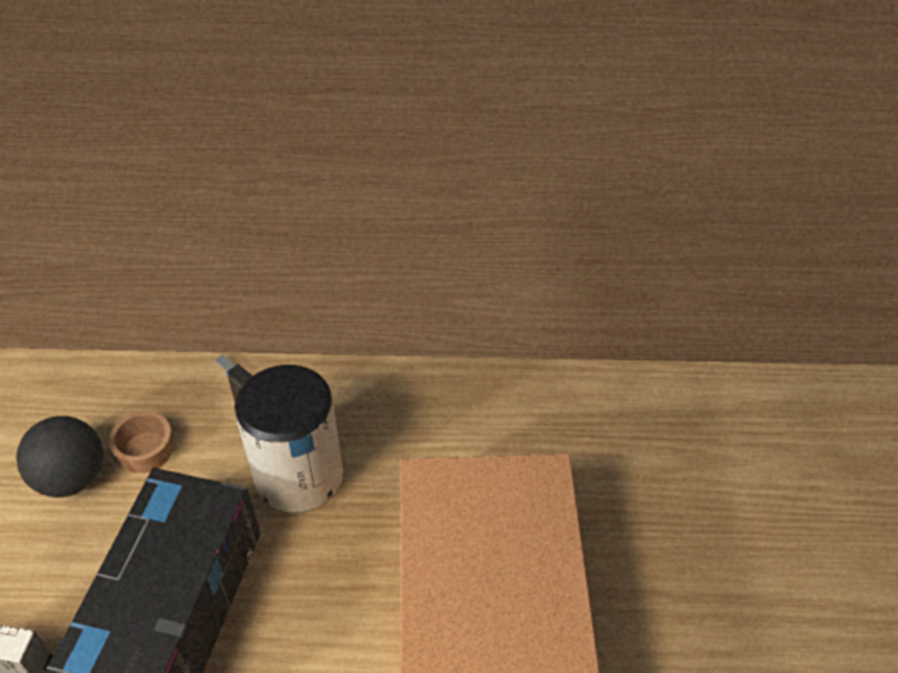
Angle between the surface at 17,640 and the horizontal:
0°
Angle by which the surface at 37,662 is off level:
90°
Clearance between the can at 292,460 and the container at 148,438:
0.07 m
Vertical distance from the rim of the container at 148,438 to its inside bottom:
0.02 m
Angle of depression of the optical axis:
49°
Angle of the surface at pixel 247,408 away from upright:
88°
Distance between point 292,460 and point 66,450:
0.19 m
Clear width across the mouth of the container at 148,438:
0.04 m
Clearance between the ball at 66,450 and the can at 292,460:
0.12 m
